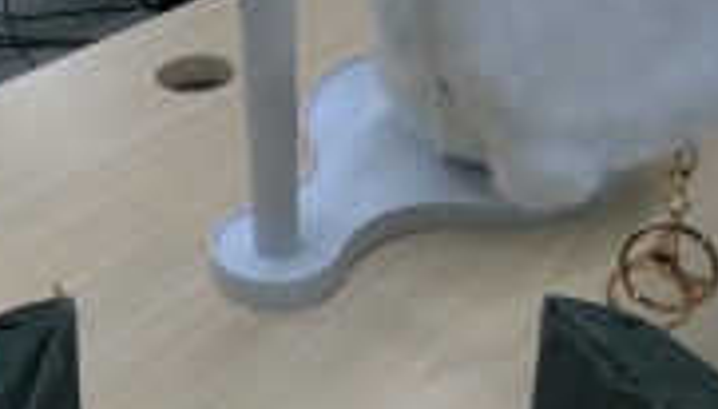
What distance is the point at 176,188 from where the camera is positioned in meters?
0.423

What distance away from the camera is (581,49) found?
27.3 centimetres

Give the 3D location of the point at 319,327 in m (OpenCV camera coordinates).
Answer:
(-0.017, 0.050, 0.347)

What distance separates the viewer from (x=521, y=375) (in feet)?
1.089

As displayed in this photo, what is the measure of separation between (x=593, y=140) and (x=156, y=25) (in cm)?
37.2

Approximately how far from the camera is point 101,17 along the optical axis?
76.63 inches

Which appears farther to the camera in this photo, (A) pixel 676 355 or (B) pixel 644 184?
(B) pixel 644 184

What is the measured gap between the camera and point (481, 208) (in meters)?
0.398

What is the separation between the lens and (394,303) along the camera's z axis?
0.362m

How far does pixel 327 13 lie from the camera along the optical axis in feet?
1.942

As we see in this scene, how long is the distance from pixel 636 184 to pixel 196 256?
0.216 m

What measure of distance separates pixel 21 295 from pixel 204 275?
0.260 ft

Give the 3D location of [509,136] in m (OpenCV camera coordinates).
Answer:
(0.047, -0.021, 0.288)

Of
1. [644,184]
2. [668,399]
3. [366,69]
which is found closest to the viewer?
[668,399]

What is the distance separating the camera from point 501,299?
0.367 metres

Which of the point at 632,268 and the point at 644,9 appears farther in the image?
the point at 632,268

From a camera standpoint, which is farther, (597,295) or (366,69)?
(366,69)

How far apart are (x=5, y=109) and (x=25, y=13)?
1.636m

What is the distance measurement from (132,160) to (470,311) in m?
0.194

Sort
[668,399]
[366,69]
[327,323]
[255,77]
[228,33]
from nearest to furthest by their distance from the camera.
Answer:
[668,399]
[255,77]
[327,323]
[366,69]
[228,33]

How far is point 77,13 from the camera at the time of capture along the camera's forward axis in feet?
6.449

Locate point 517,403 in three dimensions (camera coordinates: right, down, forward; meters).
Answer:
(0.057, 0.073, 0.321)
